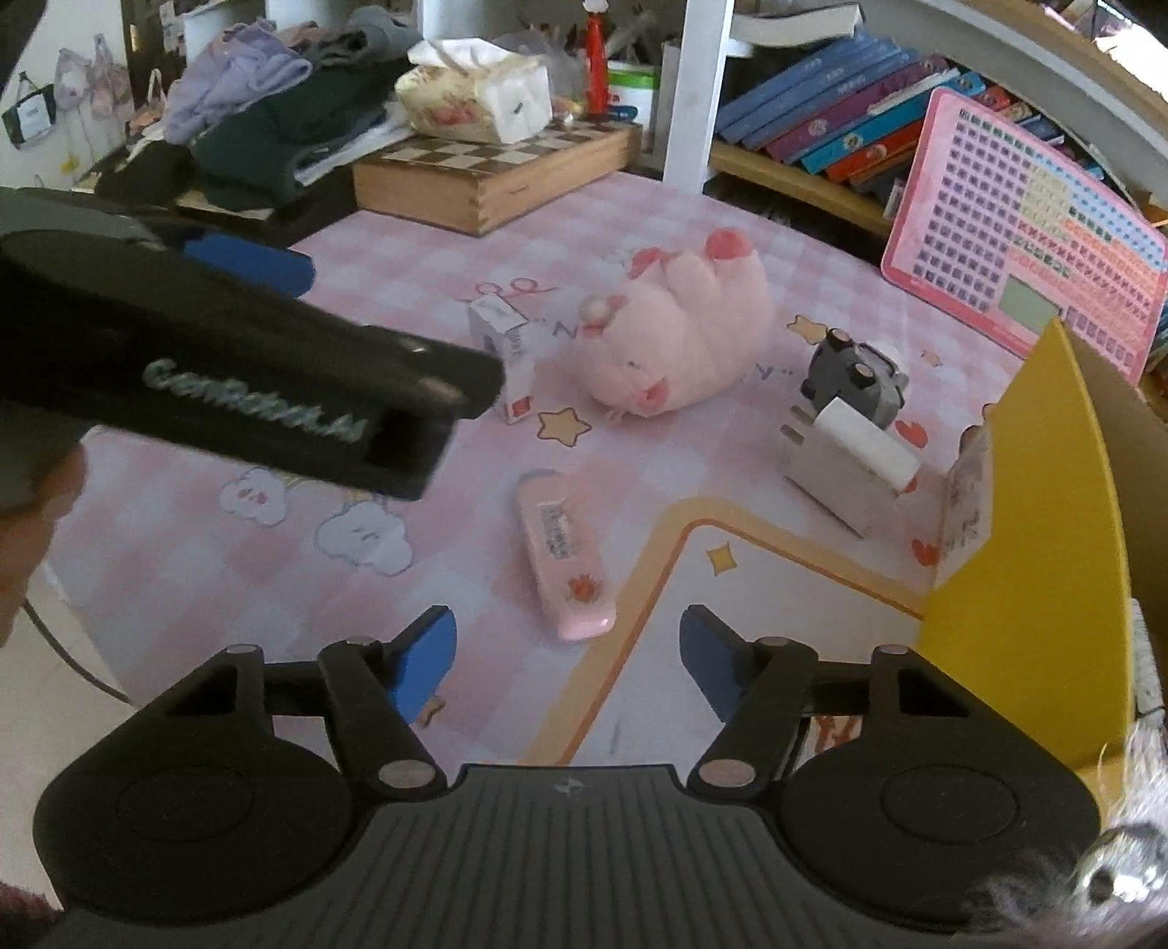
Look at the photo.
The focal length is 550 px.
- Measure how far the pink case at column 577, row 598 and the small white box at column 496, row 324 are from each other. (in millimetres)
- 118 millimetres
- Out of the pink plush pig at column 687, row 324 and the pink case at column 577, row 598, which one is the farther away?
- the pink plush pig
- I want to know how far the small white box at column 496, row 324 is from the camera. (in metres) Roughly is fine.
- 0.22 metres
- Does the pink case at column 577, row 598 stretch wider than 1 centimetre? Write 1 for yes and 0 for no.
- 1
